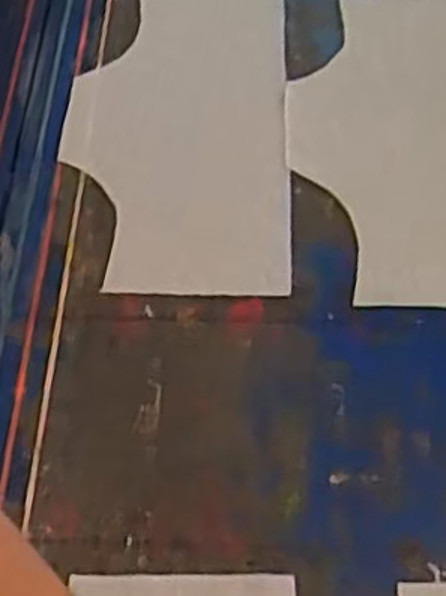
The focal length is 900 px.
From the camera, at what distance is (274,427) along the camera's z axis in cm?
47.7

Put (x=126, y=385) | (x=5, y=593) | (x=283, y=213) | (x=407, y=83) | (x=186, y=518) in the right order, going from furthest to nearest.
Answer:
(x=407, y=83) → (x=283, y=213) → (x=126, y=385) → (x=186, y=518) → (x=5, y=593)

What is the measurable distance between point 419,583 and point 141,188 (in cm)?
30.8

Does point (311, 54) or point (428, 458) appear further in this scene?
point (311, 54)

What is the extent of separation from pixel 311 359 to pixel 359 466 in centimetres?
6.9

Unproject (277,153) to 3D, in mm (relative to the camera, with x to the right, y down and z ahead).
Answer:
(36, -96, 608)

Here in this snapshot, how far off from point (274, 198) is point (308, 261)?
2.36 inches

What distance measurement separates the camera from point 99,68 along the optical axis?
2.176 feet

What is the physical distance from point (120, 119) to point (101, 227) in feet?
0.337

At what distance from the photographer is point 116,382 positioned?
1.629 ft

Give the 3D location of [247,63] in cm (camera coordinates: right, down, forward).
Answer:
(1.8, -17.1, 66.9)

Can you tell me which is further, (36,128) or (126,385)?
(36,128)

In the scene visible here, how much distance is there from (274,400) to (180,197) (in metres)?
0.171

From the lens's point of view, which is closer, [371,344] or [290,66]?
[371,344]

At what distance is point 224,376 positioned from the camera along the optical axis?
496 millimetres

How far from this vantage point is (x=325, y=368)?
50.1 cm

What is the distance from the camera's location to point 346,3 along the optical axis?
70.3 cm

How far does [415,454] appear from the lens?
469 millimetres

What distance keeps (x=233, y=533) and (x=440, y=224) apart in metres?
0.239

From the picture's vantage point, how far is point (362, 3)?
702 millimetres

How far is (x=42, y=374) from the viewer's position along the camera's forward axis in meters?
0.507

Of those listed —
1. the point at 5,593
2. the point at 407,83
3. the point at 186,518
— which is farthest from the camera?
the point at 407,83

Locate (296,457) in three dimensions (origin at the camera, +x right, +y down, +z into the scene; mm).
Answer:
(39, 83, 467)
